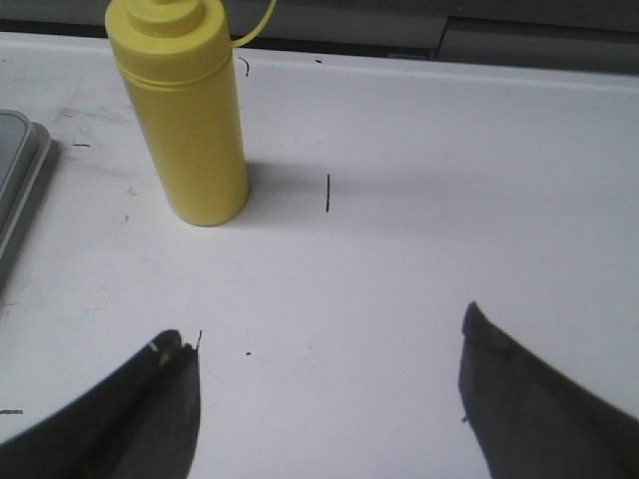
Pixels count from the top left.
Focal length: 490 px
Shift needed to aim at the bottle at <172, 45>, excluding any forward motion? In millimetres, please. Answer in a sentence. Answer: Shift it 74 mm left and 70 mm up.
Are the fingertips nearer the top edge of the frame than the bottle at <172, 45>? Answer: No.
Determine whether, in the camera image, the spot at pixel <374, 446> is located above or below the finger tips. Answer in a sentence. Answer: The spot at pixel <374, 446> appears below the finger tips in the camera image.
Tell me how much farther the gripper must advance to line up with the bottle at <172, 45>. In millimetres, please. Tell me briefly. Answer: Approximately 158 mm.
